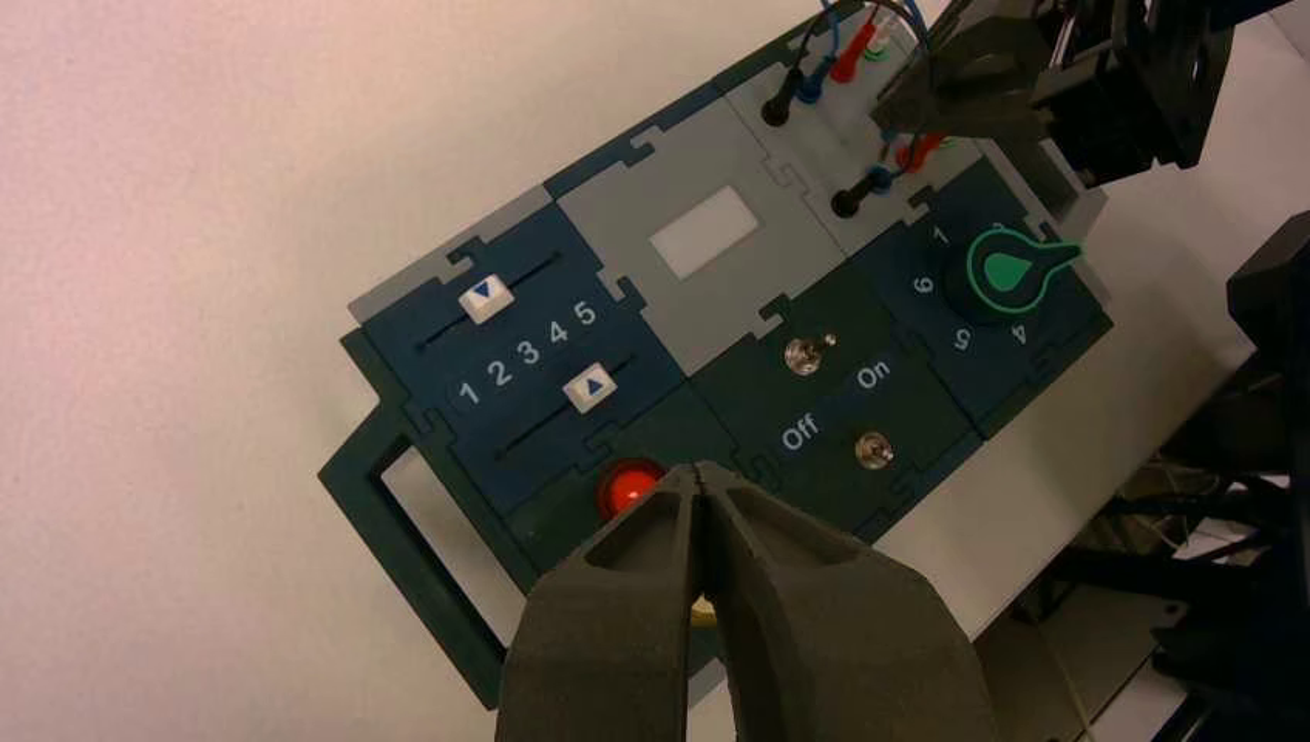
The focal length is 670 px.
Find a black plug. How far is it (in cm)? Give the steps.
Pixel: (776, 112)
Opposite edges: (767, 123), (803, 75)
Size in the image = √((803 − 767)² + (123 − 75)²) = 60 px
Physical size ≈ 2.8 cm
Depth = focal length × physical size ÷ size in the image = 670 × 2.8 ÷ 60 = 31.3 cm
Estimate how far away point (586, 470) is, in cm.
28.4
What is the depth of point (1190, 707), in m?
0.41
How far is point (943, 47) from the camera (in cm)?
23.8
